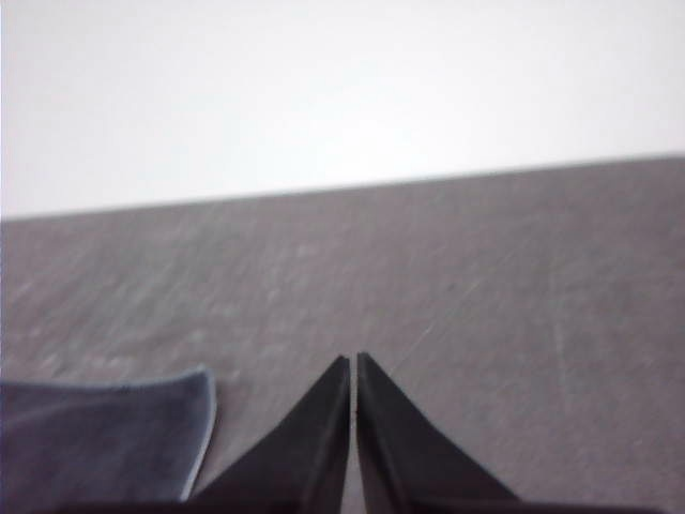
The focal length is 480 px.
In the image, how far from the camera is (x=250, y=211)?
71.3 cm

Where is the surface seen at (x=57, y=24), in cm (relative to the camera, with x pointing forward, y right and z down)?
(66.2, -40.3, -31.7)

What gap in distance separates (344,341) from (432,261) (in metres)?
0.151

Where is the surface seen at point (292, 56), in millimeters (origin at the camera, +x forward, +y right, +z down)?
(659, -80, -271)

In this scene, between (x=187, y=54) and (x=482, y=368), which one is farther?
(x=187, y=54)

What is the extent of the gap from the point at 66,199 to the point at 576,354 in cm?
78.7

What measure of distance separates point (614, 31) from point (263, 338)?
1.863 feet

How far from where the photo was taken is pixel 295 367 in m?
0.416

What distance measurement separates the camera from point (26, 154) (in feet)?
2.515

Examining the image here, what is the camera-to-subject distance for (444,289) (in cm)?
48.2

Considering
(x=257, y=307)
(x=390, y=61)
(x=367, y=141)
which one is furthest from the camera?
(x=367, y=141)

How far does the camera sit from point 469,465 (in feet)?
0.248

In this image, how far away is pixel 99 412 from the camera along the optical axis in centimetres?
40.1

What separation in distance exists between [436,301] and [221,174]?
0.441 meters

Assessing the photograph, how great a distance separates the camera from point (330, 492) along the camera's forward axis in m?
0.085

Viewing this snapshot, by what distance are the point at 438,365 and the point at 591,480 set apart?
0.436ft

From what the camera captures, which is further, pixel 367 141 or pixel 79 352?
pixel 367 141

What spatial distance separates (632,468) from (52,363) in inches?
19.31

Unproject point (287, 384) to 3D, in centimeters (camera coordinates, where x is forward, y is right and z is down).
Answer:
(39.9, -5.3, 10.7)

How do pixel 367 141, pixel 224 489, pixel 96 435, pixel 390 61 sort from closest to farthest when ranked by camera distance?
pixel 224 489, pixel 96 435, pixel 390 61, pixel 367 141

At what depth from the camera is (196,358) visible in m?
0.445

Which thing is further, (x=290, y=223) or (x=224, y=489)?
(x=290, y=223)

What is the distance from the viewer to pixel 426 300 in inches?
18.58
